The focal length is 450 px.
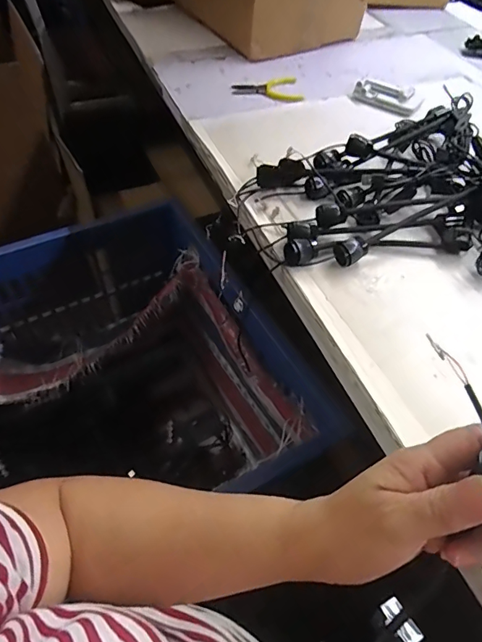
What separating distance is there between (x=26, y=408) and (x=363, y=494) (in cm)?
108.3

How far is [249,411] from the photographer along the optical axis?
1091 millimetres

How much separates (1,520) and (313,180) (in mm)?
491

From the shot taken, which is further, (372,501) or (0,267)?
(0,267)

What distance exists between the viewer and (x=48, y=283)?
93.3cm

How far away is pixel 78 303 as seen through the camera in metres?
1.026

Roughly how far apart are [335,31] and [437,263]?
628 millimetres

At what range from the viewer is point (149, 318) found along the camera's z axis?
3.182ft

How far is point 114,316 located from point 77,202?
1.026 feet

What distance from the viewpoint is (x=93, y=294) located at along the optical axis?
3.375ft

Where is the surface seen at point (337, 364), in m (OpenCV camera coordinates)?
(0.094, 0.043, 0.440)

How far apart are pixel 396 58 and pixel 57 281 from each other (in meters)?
0.830

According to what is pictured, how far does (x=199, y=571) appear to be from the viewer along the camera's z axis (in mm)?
273

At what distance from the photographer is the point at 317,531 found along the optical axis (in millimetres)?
239

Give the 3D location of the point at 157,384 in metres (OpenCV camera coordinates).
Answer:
(-0.225, 0.172, 1.207)

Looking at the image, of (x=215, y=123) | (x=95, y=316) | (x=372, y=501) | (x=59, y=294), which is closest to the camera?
(x=372, y=501)

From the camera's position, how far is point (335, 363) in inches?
17.34

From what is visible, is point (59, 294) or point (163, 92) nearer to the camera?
point (163, 92)

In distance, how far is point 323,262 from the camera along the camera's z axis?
20.15 inches

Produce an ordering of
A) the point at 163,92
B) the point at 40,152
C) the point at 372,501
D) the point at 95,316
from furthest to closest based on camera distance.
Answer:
the point at 40,152 → the point at 95,316 → the point at 163,92 → the point at 372,501

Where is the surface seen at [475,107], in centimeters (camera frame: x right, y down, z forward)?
(39.6, -36.0, 76.0)

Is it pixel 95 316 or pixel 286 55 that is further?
pixel 95 316

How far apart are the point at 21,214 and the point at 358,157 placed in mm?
1216
